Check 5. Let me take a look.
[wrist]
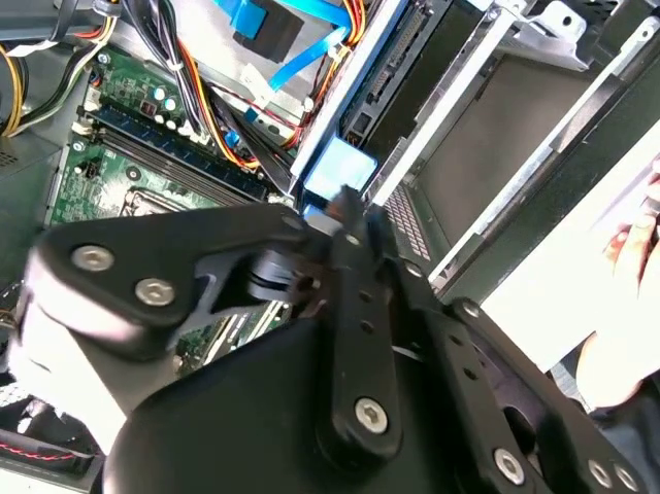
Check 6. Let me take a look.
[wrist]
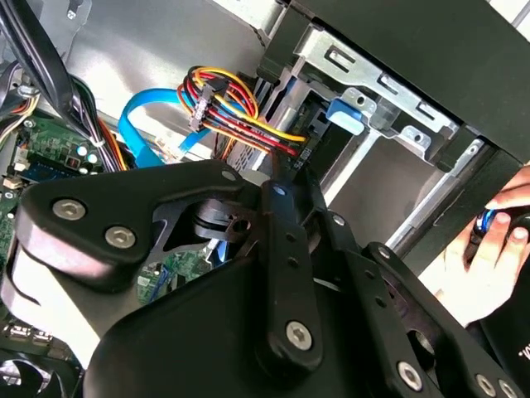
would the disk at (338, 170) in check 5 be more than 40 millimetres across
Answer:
no
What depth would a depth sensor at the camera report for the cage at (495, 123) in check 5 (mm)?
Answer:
around 246 millimetres
